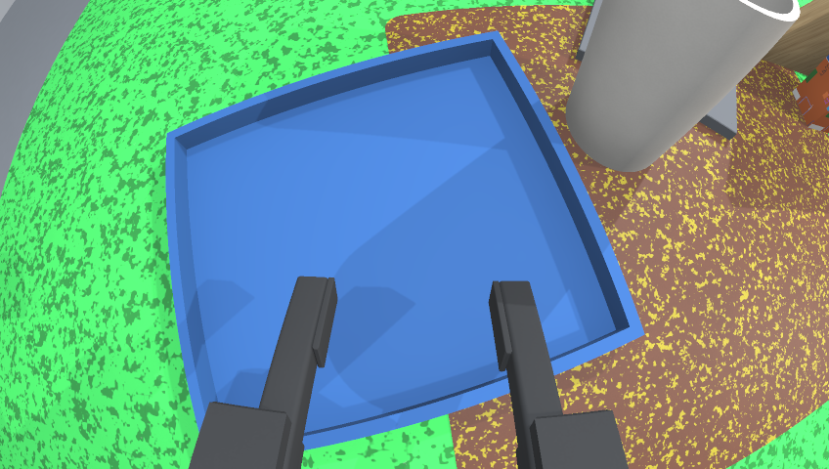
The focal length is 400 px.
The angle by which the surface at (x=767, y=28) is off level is 88 degrees.
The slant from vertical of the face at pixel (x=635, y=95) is 3 degrees.
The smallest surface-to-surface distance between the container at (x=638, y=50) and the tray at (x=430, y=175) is 0.016 metres.
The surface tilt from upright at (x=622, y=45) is 3 degrees.
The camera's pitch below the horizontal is 72 degrees.
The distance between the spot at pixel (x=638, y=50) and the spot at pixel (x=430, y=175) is 0.107 metres.
